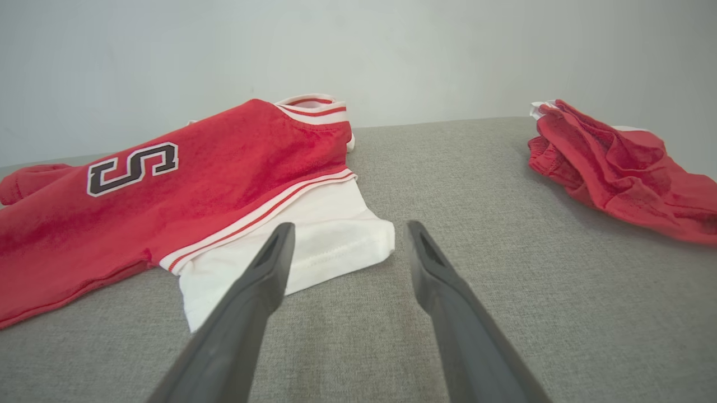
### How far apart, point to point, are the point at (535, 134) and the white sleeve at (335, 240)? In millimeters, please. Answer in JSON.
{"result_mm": 323}

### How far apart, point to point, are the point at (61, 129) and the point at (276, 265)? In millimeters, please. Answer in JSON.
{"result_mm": 776}

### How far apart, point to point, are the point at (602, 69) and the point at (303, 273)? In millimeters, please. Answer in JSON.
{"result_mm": 700}

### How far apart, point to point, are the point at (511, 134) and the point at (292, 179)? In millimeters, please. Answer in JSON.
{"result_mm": 289}

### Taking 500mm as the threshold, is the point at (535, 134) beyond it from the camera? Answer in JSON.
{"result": false}

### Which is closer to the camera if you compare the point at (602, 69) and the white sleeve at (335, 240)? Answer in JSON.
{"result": "white sleeve at (335, 240)"}

